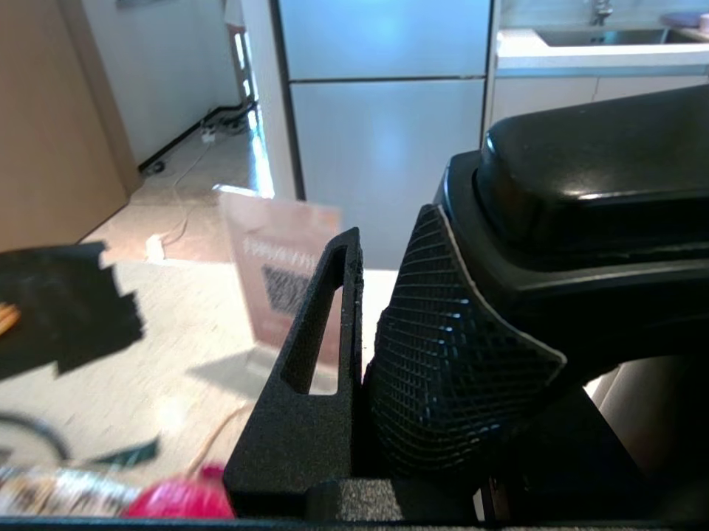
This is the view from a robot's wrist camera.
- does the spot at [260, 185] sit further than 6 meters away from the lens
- no
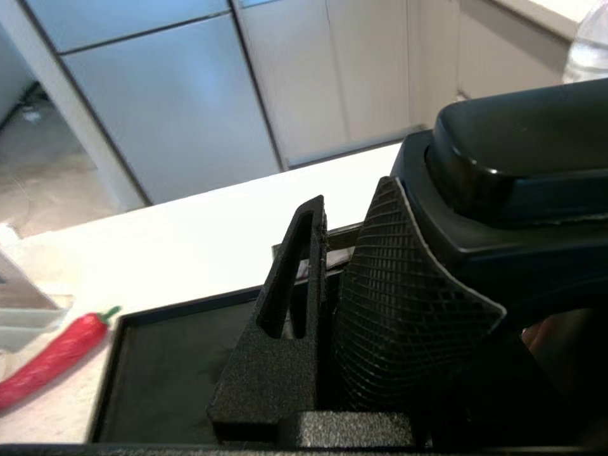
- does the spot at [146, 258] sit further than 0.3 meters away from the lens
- yes
